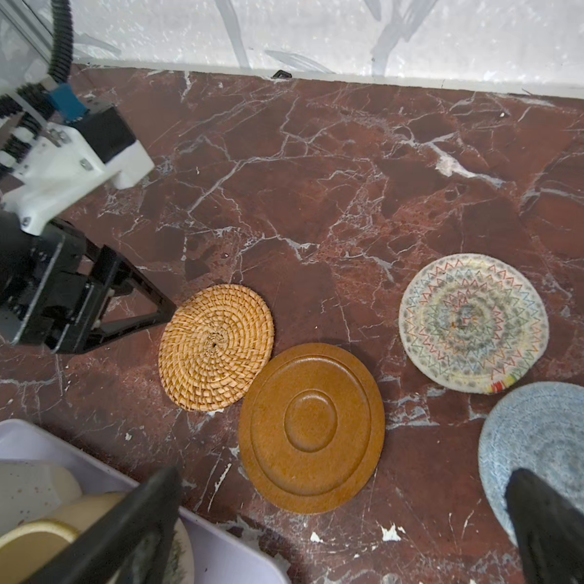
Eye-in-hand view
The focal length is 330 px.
left or right for the brown wooden coaster @ 310,432 -> left
left or right for the cream woven spiral coaster @ 216,345 -> left
left or right for the grey-blue coaster @ 556,430 -> right
